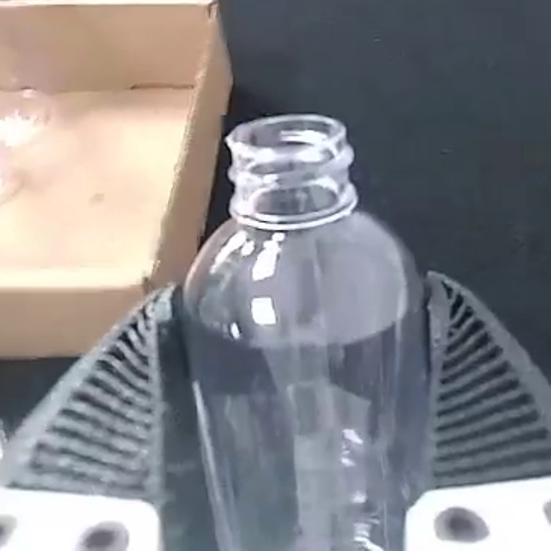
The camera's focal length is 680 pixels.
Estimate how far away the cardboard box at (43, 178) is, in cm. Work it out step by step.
Physical size ≈ 15.2 cm
Edges: (43, 0), (43, 356)
Apparent size = 356 - 0 = 356 px
Distance = focal length · physical size / apparent size = 680 · 15.2 / 356 = 29.0 cm
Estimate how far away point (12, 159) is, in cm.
31.4
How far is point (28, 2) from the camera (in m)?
0.302
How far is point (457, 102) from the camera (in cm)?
31.2
